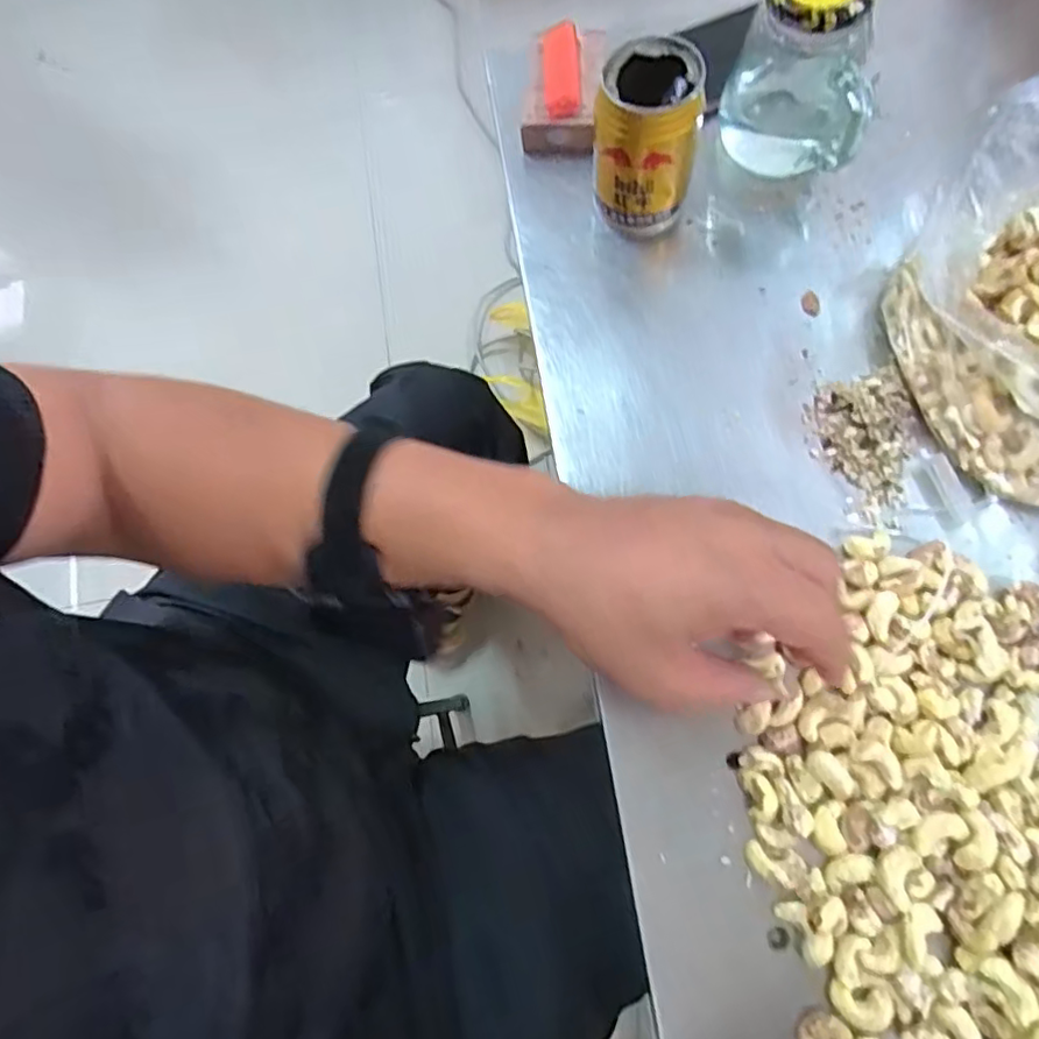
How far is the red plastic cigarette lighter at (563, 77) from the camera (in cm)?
46.4
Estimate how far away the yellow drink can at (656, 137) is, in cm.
41.6
